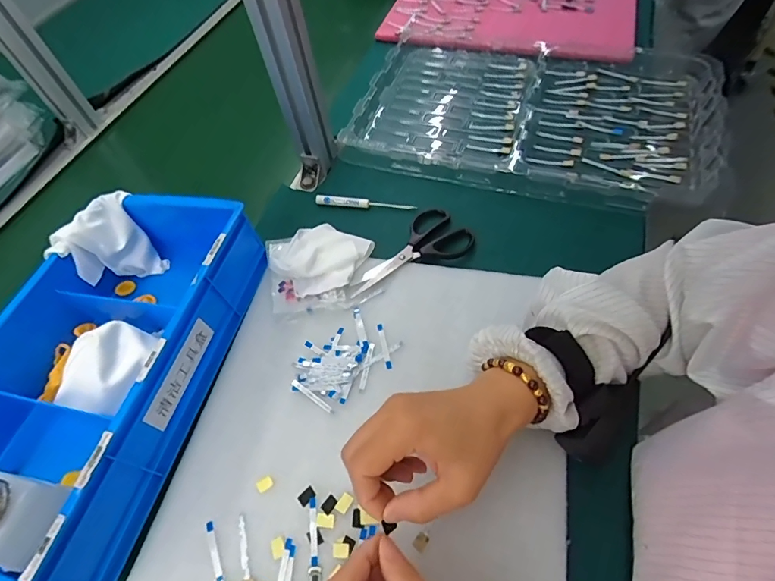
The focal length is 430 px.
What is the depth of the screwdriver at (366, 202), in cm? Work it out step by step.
Edges: (315, 199), (416, 208)
Actual span across the view ~ 13.0 cm
Span in pixels = sqrt((416 - 315)**2 + (208 - 199)**2) = 101 px
Distance = focal length * actual span / span in pixels = 430 * 13.0 / 101 = 55.3 cm
